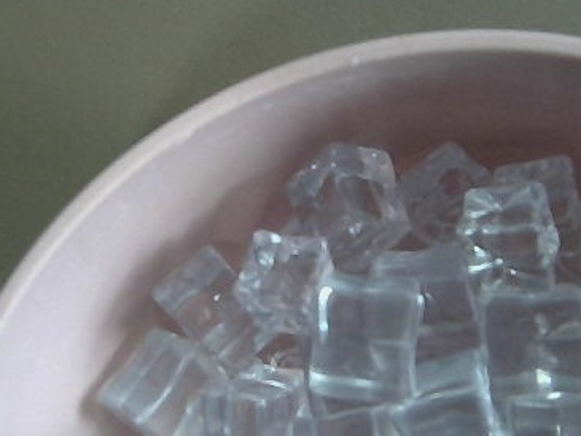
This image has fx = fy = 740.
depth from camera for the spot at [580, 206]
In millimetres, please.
Maybe 171 mm.
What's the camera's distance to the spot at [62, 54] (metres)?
Maybe 0.227 m.
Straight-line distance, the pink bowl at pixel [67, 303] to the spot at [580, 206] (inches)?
It's about 4.6 in.
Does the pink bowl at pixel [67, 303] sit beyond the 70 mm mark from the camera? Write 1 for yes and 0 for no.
1
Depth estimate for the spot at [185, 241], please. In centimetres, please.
Approximately 18.5 cm.
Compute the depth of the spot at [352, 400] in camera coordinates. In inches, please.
Estimated at 6.6 in.
